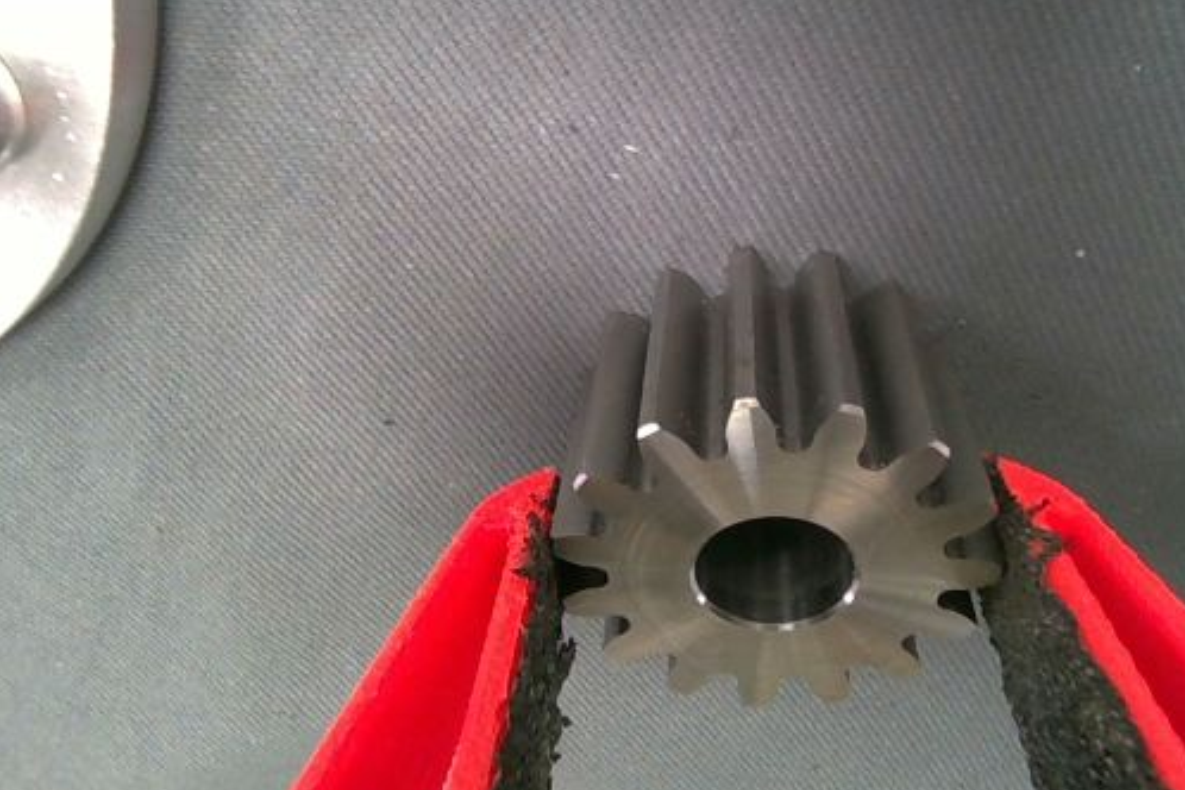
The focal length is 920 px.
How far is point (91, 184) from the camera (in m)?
0.087
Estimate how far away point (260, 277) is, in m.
0.100
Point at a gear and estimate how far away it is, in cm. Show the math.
Location: (767, 536)
Edges: (758, 256), (784, 679)
Apparent span = sqrt((784 - 758)**2 + (679 - 256)**2) = 424 px
Real span ~ 4.2 cm
Depth = focal length * real span / apparent span = 920 * 4.2 / 424 = 9.1 cm
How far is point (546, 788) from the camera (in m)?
0.077
